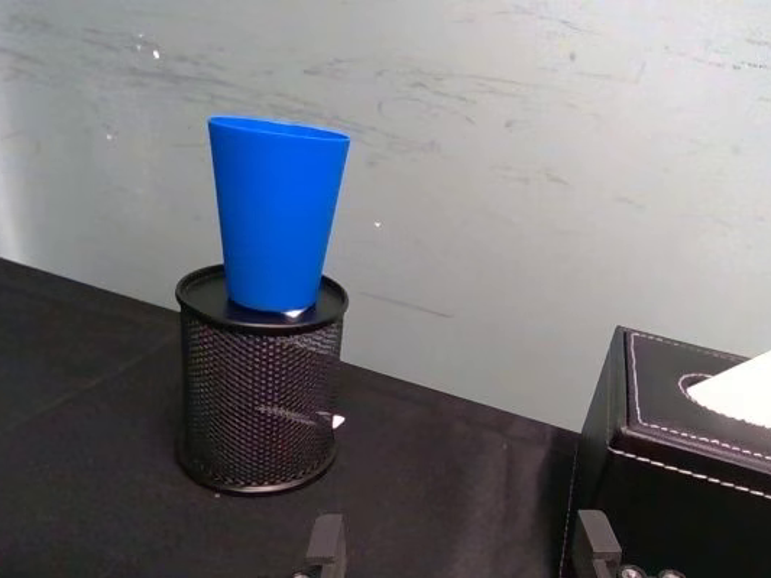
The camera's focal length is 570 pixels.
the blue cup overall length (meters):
0.09
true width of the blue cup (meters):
0.05
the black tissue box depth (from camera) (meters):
0.22
